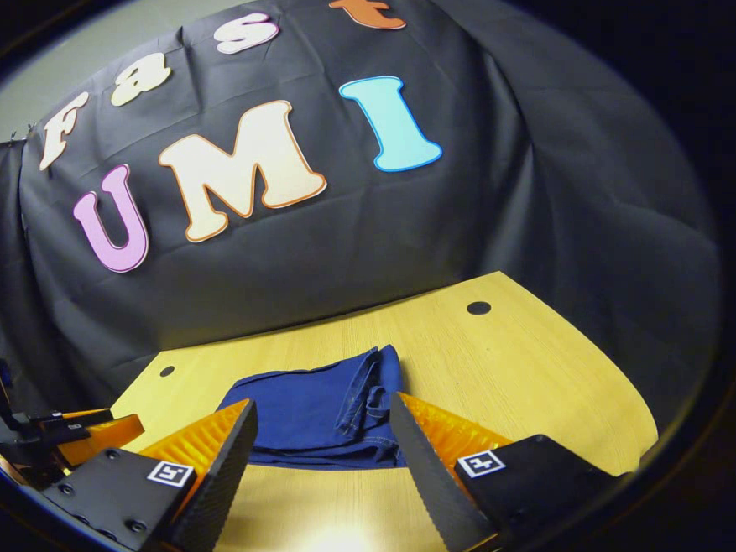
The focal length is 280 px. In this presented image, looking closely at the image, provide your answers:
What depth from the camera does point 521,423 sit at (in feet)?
0.915

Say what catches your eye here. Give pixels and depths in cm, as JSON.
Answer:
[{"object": "jeans", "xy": [319, 415], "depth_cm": 33.5}]

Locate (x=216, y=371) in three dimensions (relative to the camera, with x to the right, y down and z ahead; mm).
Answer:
(-380, 281, 570)

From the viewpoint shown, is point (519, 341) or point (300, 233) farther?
point (300, 233)

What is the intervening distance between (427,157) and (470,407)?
0.607 meters

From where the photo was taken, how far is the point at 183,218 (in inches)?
21.13

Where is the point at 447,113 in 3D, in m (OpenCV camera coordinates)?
(0.232, -0.477, 0.561)

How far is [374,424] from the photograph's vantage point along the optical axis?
11.58 inches

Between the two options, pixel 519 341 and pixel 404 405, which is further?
pixel 519 341

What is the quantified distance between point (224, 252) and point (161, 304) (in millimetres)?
287

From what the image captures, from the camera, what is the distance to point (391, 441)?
26.3cm

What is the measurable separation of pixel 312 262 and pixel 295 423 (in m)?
0.429

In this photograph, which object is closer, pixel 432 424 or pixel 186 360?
pixel 432 424

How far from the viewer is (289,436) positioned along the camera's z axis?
30.0 centimetres

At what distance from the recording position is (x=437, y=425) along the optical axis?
0.342ft

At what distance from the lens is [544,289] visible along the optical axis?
0.783 metres

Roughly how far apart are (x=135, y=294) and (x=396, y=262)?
765 millimetres

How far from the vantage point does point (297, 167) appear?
22.12 inches
